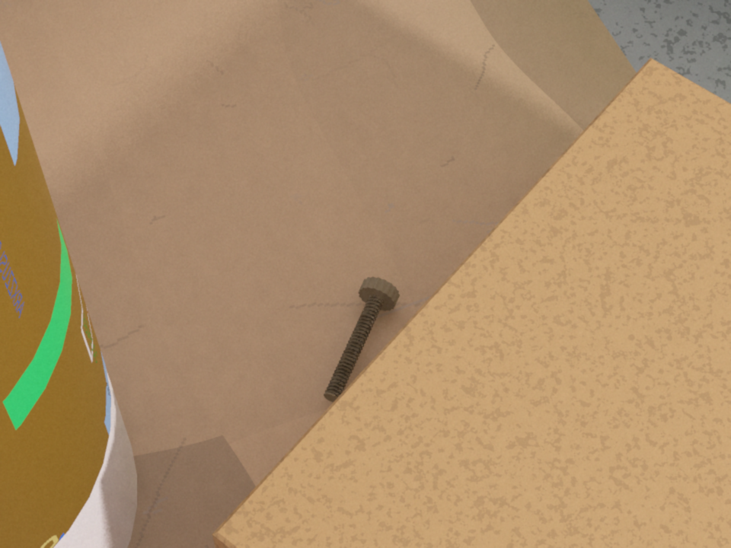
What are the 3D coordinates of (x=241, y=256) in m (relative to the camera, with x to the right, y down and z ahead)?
(-0.031, -0.004, 0.380)

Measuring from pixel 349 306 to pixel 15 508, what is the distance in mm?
120

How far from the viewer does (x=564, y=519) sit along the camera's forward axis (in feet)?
0.940

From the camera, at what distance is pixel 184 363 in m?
0.364

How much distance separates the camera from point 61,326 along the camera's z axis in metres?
0.265

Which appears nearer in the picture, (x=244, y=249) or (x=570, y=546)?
(x=570, y=546)

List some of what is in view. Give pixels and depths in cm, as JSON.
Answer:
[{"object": "bolt", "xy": [375, 302], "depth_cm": 36.5}]

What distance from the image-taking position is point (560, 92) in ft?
1.334

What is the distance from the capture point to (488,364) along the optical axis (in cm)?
30.4

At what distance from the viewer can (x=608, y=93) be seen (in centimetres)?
40.6

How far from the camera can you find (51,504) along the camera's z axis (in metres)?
0.286

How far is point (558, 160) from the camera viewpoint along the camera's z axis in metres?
0.331

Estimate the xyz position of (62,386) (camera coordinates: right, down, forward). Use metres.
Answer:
(-0.054, 0.020, 0.271)

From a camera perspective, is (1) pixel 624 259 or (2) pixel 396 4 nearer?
(1) pixel 624 259

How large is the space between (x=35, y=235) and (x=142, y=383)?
121mm

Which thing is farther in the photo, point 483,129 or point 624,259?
point 483,129

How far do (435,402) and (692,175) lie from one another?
0.261ft

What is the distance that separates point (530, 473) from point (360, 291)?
0.089 meters
